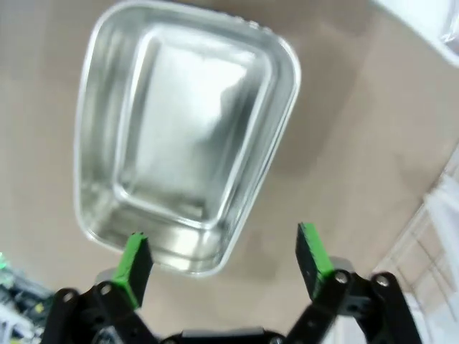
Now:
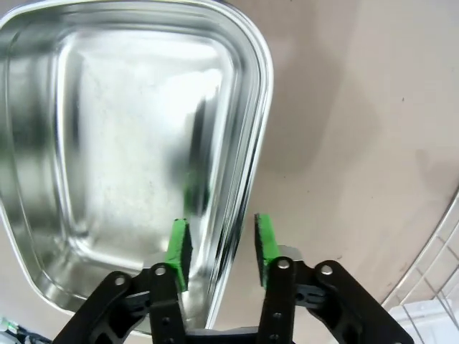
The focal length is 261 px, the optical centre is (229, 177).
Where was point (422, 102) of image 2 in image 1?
[402, 119]
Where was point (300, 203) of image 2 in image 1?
[301, 181]
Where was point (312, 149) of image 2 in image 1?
[315, 142]
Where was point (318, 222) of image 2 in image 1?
[314, 199]
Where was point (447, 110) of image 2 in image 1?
[423, 128]
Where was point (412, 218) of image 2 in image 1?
[388, 210]
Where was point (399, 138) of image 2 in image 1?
[381, 144]
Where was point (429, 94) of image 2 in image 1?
[409, 114]
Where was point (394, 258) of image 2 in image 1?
[371, 242]
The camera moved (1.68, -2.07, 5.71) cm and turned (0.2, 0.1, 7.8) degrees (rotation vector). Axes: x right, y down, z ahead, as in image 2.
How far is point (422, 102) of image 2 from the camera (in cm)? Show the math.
Match in image 1: (402, 119)
Lens distortion: too large to triangulate
Depth by eye ≈ 13.0 cm
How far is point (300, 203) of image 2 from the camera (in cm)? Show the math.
Match in image 1: (301, 181)
Lens distortion: small
Without the rotation = (301, 181) rotated by (-0.2, -0.1, -7.8) degrees = (300, 172)
Shift in y = 172 - 203 = -31 px
Pixels from centre = 172 - 177 = -5 px
Depth = (focal length × move down - pixels from centre × move ahead) / shift = (261 × (-2.07) - (-5) × 5.71) / (-31) = (-540.27 - (-28.55)) / (-31) = -511.72 / (-31) = 16.5 cm
